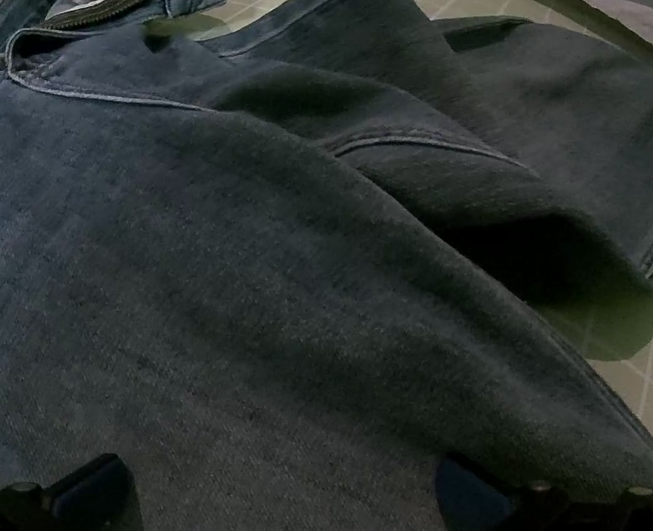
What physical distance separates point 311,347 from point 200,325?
0.110 feet

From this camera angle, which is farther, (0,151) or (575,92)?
(575,92)

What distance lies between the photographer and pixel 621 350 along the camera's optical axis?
17.9 cm

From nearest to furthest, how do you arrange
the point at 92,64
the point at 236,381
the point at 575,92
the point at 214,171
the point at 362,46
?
the point at 236,381
the point at 214,171
the point at 92,64
the point at 362,46
the point at 575,92

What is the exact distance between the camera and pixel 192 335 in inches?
5.26

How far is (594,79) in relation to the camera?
26.2cm

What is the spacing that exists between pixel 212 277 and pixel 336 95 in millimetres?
89

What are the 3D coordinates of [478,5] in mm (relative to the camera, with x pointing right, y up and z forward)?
(127, 216, 330)

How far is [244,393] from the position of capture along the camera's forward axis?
12.6cm

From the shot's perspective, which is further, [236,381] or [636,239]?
[636,239]

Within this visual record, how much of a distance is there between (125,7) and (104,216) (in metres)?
0.146

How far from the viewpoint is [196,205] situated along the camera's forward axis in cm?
14.7

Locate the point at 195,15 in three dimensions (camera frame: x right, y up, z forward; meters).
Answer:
(-0.085, 0.179, 0.288)

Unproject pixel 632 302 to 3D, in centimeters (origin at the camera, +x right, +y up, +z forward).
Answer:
(14.8, -1.1, 19.3)

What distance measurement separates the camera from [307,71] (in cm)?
17.7

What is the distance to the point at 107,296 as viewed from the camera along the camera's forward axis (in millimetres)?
136

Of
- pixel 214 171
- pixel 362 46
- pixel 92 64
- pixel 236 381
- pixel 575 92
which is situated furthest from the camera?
pixel 575 92

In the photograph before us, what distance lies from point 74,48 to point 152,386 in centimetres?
17.5

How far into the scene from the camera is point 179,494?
11.0 centimetres

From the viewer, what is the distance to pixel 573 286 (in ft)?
0.575

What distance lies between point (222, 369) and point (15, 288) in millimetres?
78
